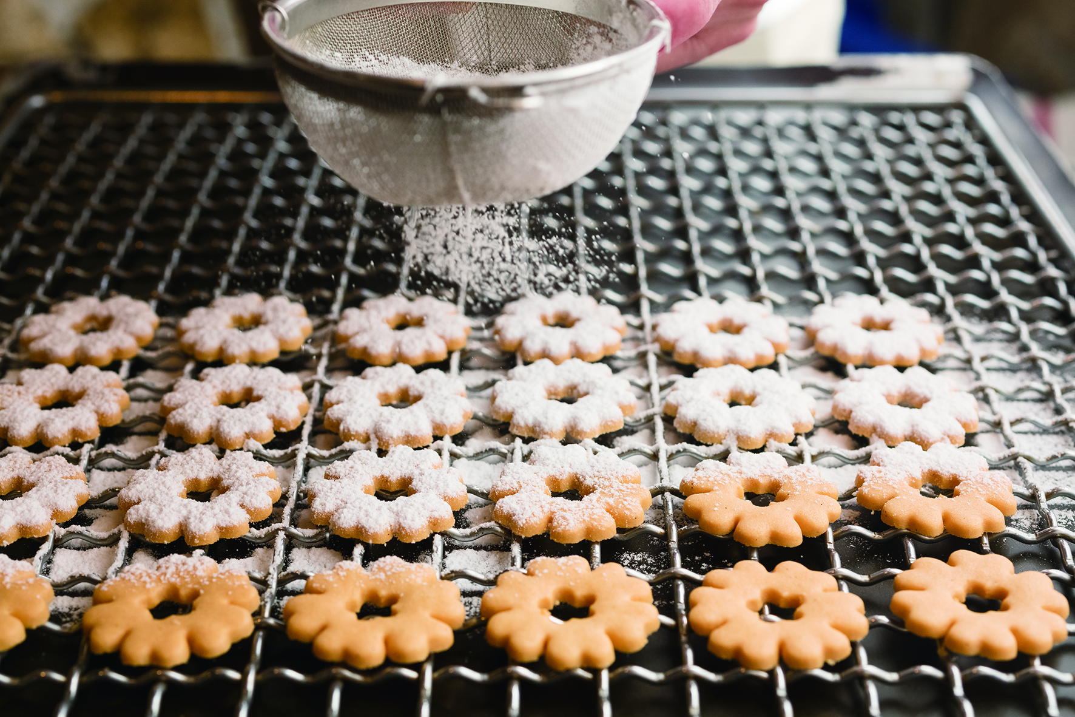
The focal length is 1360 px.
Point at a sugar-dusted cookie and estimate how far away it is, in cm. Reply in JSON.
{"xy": [773, 633], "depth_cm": 37.7}
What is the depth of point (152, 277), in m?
0.554
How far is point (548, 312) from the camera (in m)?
0.523
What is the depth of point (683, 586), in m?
0.401
